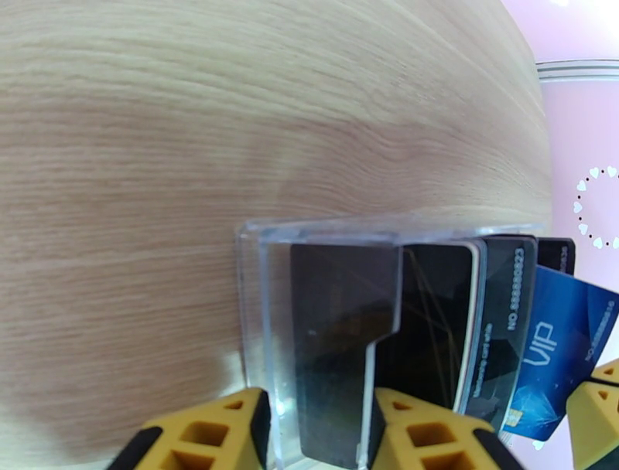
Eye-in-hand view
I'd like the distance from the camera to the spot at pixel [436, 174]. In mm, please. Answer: 166
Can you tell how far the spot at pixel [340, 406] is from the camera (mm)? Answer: 90
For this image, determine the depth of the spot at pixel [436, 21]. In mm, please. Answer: 168
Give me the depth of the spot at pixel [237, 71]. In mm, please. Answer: 90
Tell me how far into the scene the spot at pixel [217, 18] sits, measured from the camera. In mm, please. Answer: 82
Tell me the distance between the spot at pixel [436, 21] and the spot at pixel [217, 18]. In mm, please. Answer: 162
